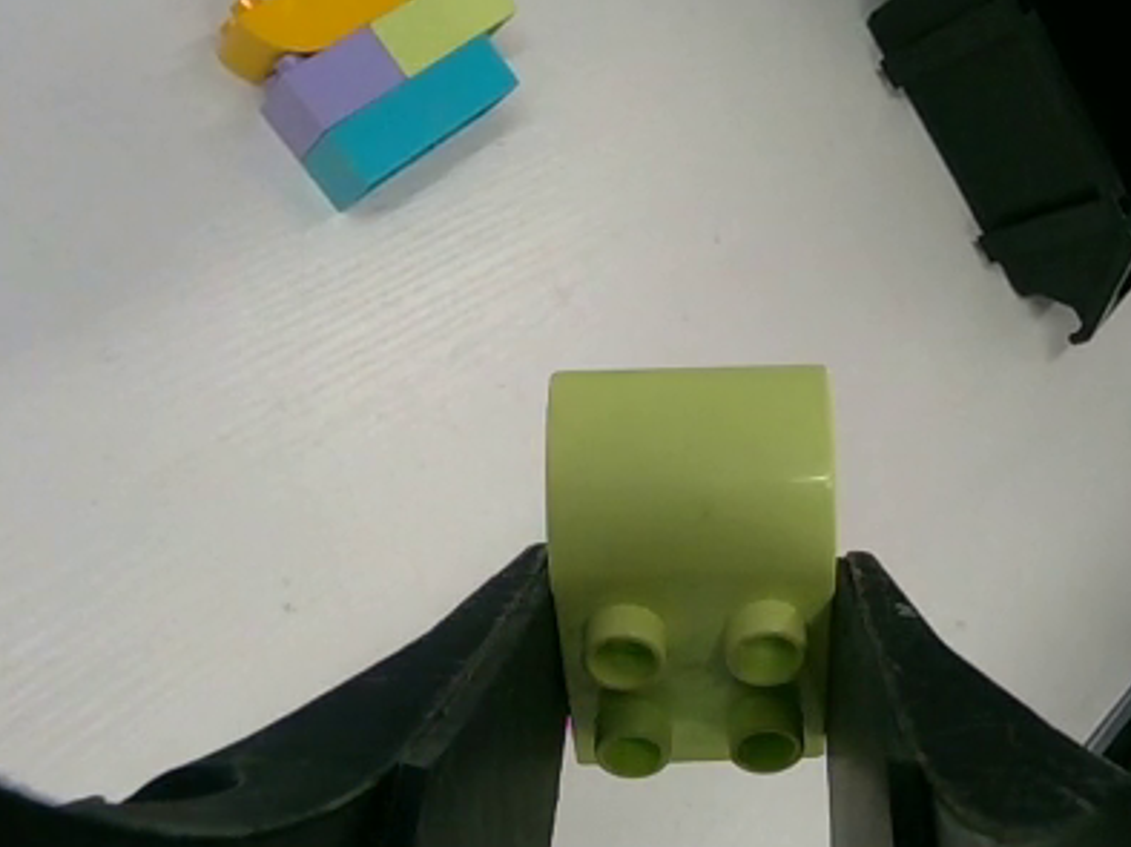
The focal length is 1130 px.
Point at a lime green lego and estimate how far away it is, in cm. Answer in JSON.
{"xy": [690, 521], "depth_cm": 12.0}
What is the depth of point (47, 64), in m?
0.31
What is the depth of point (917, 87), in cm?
48.5
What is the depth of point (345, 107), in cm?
32.3
